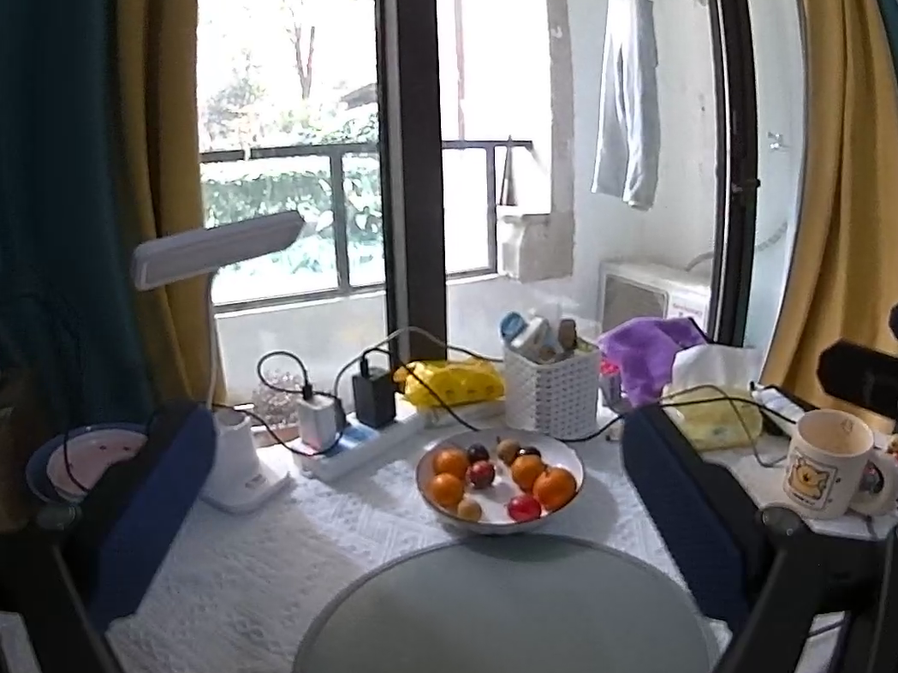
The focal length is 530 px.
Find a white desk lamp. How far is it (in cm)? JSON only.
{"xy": [239, 482], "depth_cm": 53.2}
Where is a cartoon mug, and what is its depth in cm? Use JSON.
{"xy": [834, 474], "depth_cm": 35.3}
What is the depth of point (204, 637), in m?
0.32
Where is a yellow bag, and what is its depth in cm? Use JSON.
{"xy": [458, 382], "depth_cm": 68.0}
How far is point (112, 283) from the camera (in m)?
0.49
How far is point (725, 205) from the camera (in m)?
1.07
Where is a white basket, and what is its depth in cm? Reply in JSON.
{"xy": [553, 401], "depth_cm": 58.7}
